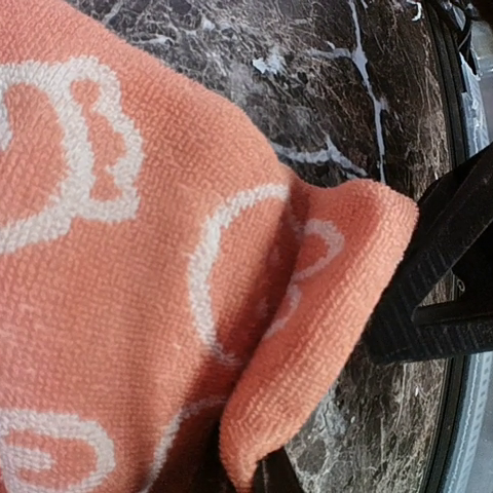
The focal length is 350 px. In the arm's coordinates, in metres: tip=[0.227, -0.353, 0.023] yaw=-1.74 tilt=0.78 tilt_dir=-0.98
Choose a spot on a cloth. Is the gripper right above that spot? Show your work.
Cloth: pixel (137, 282)
Spot straight below the gripper: (245, 434)
Offset right in the image ≈ -0.033 m
Offset up in the image ≈ 0.045 m
Image right, in the arm's axes = (cos(yaw), sin(yaw)) = (cos(-1.74), sin(-1.74)) = (-0.168, -0.986)
Image up, in the arm's axes = (-sin(yaw), cos(yaw)) = (0.986, -0.168)
Move = offset right × image right + offset up × image up = -0.033 × (-0.168, -0.986) + 0.045 × (0.986, -0.168) = (0.050, 0.025) m
Goal = tip + move = (0.227, -0.353) + (0.050, 0.025) = (0.277, -0.328) m
Distance to move = √(0.050² + 0.025²) = 0.056 m
Lined up (within 0.02 m)? 0.056 ≥ 0.02, so no
